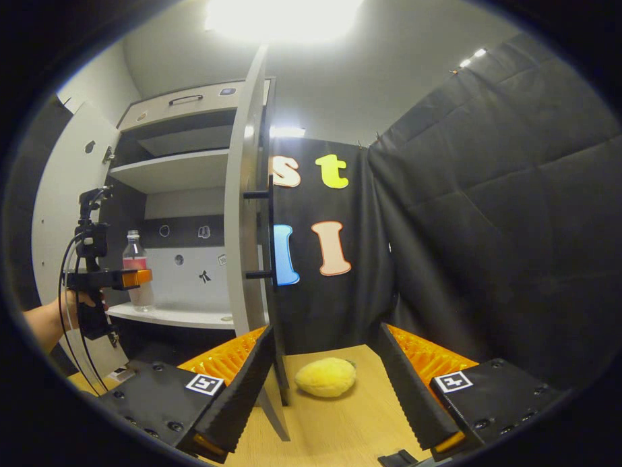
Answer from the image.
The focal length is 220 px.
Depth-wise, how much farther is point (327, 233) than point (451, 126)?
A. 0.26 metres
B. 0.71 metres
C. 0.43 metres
C
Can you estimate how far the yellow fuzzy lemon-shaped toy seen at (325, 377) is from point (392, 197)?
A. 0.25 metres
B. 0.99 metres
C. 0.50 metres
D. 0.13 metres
B
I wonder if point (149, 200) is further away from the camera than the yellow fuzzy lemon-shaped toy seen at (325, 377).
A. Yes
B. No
A
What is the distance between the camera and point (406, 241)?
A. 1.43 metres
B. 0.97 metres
B
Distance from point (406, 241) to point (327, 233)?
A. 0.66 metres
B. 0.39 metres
B
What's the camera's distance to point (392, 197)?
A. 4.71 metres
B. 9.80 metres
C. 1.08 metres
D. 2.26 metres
C
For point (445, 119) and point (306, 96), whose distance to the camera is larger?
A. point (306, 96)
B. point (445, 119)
A
